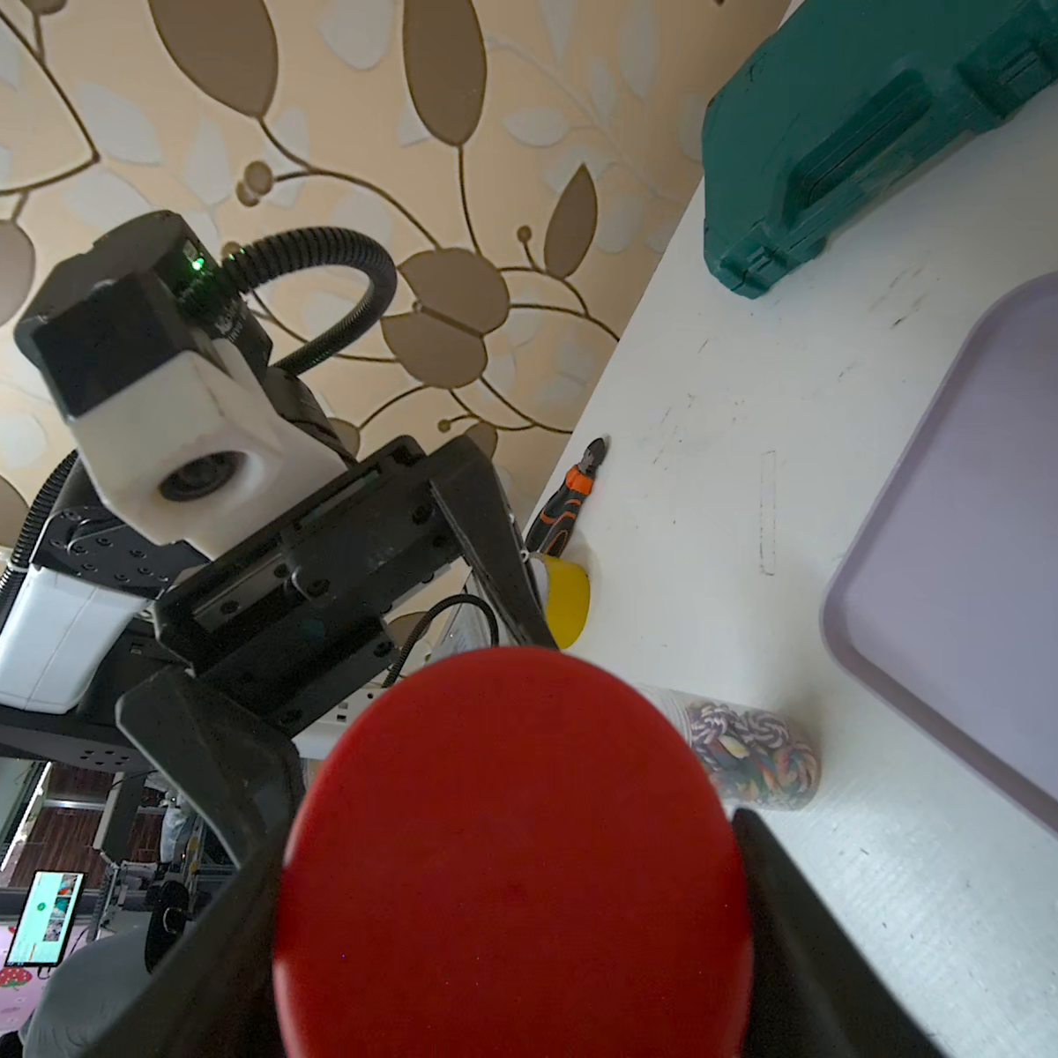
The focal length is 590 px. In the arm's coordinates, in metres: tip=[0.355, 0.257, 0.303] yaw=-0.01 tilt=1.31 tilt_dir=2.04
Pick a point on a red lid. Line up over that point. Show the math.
Red lid: at (513, 853)
Where the gripper would land: (496, 855)
Offset right in the image ~ 0.011 m
Offset up in the image ~ -0.001 m
Image right, in the arm's axes = (cos(yaw), sin(yaw)) = (cos(-0.01), sin(-0.01)) = (1.000, -0.010)
Image up, in the arm's axes = (-sin(yaw), cos(yaw)) = (0.010, 1.000)
Move = offset right * image right + offset up * image up = 0.011 * (1.000, -0.010) + (-0.001) * (0.010, 1.000) = (0.011, -0.001) m
New position = tip + move = (0.355, 0.257) + (0.011, -0.001) = (0.366, 0.256) m
Length of the move = sqrt(0.011**2 + (-0.001)**2) = 0.011 m
Lined up before the move (within 0.02 m)? 0.011 < 0.02, so yes
